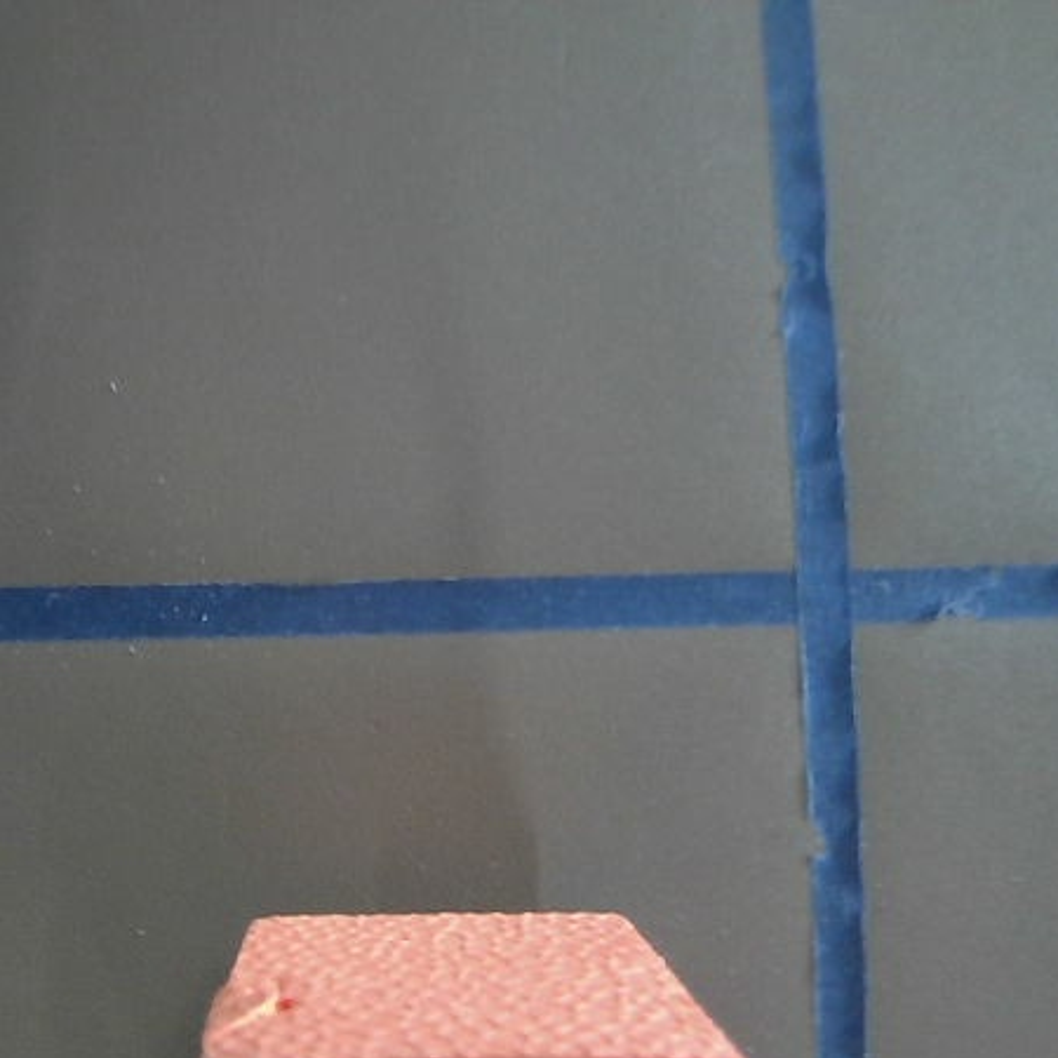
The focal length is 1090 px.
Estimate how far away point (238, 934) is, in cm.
19.3
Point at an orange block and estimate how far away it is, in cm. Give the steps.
Location: (429, 1021)
Endpoints: (208, 1020), (711, 1020)
Size in pixels = 711 − 208 = 503 px
Physical size ≈ 6.1 cm
Distance = focal length × physical size ÷ size in pixels = 1090 × 6.1 ÷ 503 = 13.2 cm
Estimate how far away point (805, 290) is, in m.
0.203
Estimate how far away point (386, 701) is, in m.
0.196
